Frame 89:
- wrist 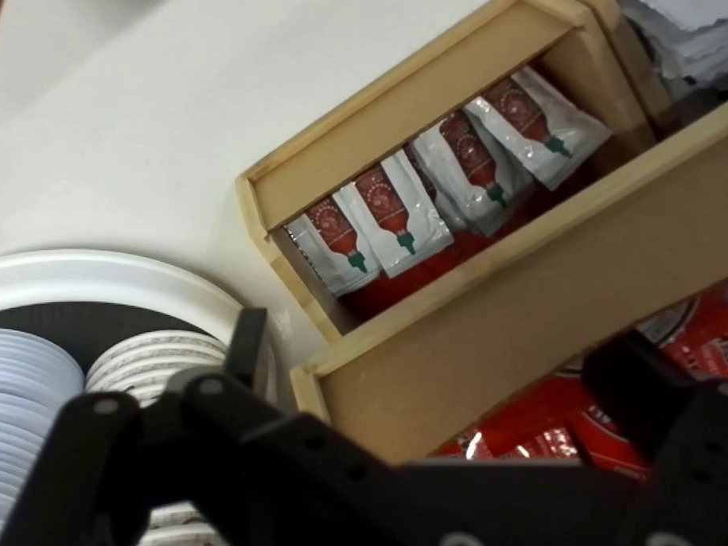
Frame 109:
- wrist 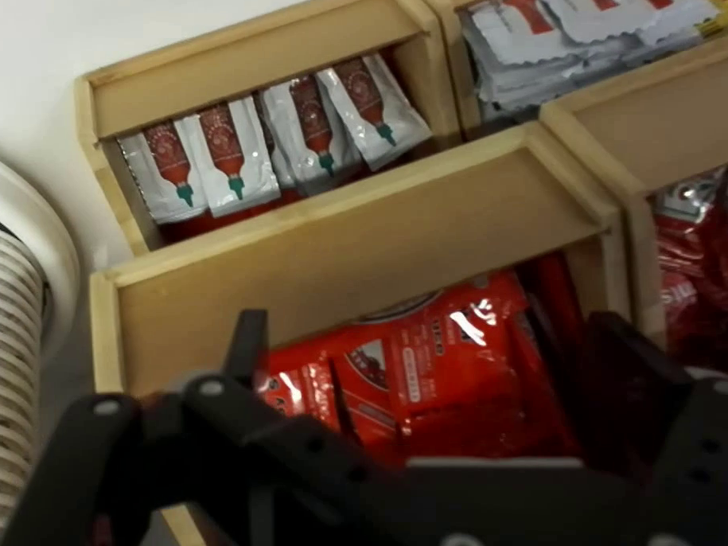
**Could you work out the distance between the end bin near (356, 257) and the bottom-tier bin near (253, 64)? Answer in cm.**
12.7cm.

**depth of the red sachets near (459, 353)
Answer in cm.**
19.9cm.

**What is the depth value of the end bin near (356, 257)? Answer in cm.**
18.5cm.

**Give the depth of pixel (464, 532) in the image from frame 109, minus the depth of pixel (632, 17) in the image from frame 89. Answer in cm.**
-15.9cm.

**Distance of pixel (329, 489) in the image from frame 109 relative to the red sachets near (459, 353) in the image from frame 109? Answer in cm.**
12.3cm.

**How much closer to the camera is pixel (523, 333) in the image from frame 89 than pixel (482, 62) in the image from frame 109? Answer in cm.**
8.9cm.

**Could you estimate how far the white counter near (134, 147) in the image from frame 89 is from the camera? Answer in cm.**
26.0cm.

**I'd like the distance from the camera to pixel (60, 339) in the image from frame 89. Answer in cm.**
28.5cm.

